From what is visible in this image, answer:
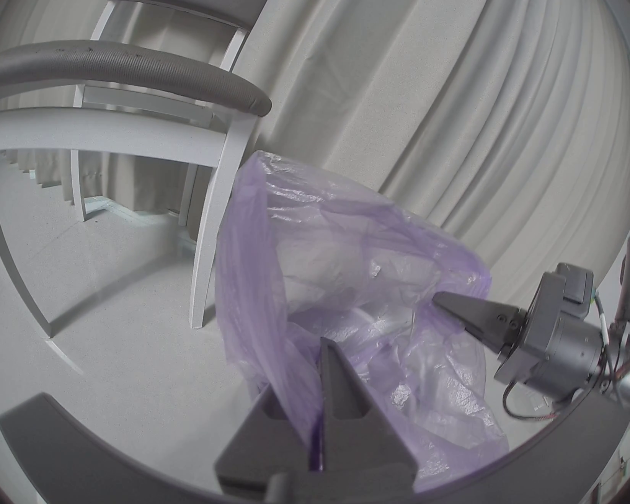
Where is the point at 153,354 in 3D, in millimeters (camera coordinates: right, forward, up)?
(-311, 292, -206)

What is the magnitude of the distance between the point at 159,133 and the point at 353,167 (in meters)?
0.33

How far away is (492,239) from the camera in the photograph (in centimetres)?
56.5

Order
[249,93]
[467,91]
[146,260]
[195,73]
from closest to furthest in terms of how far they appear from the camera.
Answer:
[195,73] < [249,93] < [467,91] < [146,260]

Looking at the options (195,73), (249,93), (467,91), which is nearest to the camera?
(195,73)

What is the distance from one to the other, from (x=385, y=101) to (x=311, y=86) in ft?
0.47

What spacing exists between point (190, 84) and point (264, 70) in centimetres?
27.4

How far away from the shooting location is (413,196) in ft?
1.30

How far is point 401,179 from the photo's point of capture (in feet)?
1.31

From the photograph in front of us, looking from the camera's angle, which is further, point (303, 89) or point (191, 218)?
point (191, 218)

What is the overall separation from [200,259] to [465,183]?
21.28 inches

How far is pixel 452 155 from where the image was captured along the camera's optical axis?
13.43 inches

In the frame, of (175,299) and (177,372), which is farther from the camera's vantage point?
(175,299)

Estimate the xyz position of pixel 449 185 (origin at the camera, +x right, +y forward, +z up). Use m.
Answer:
(0.311, 0.386, 0.148)

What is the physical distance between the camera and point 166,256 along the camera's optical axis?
0.45 m

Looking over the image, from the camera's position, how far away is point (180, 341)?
33.4cm

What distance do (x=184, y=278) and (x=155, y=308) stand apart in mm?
106

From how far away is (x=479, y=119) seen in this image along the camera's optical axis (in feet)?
0.93

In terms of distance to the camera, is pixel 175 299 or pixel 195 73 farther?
pixel 175 299

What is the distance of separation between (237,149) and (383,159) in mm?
272

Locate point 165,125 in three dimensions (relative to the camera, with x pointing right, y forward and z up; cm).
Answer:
(-14.6, 14.0, 12.1)

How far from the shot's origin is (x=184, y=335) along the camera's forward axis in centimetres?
34.5

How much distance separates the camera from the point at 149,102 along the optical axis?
284mm
